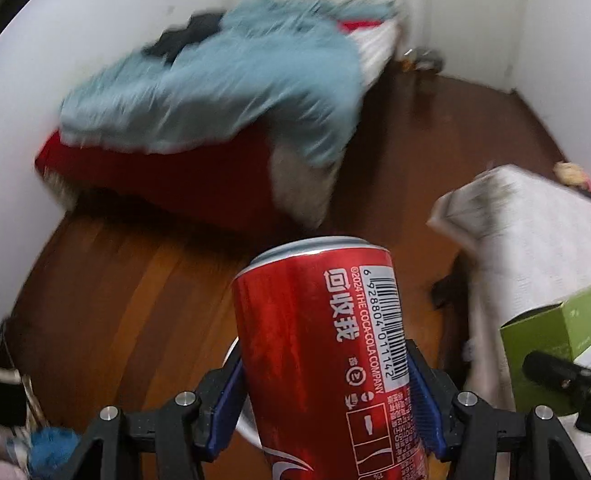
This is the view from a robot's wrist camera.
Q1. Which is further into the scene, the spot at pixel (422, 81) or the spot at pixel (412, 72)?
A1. The spot at pixel (412, 72).

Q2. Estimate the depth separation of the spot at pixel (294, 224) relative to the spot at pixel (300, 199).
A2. 14.1 centimetres.

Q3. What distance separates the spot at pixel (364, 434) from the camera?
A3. 6.6 centimetres.

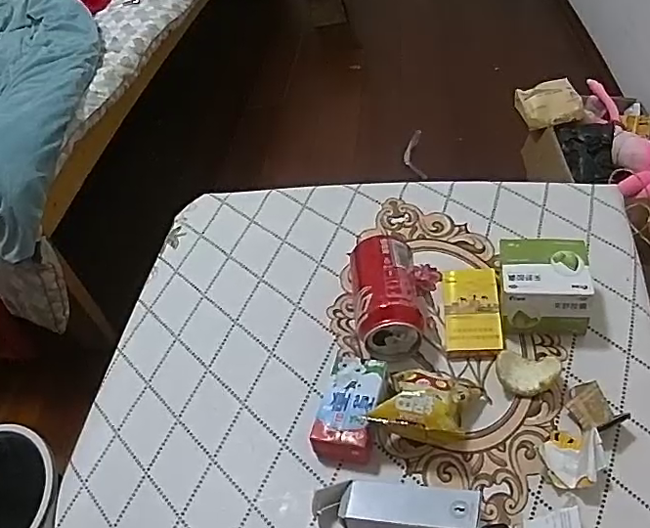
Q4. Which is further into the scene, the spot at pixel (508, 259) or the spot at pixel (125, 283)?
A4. The spot at pixel (125, 283).

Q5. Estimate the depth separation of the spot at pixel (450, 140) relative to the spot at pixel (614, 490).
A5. 109.0 centimetres.

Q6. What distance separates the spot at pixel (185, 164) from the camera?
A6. 167.9 centimetres.

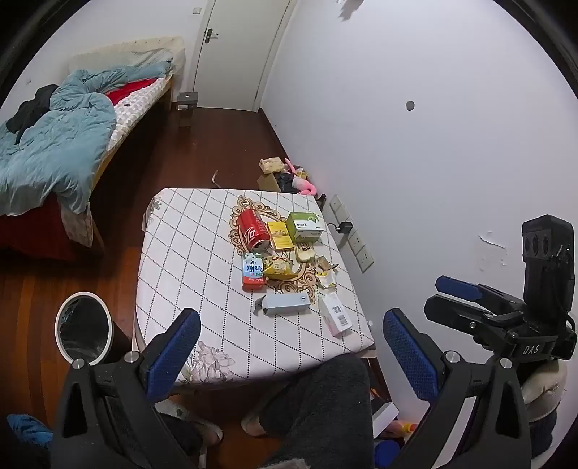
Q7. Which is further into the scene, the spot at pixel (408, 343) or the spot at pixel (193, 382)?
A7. The spot at pixel (193, 382).

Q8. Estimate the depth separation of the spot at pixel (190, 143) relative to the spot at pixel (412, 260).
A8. 84.5 centimetres.

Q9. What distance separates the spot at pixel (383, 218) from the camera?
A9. 86.1 centimetres.

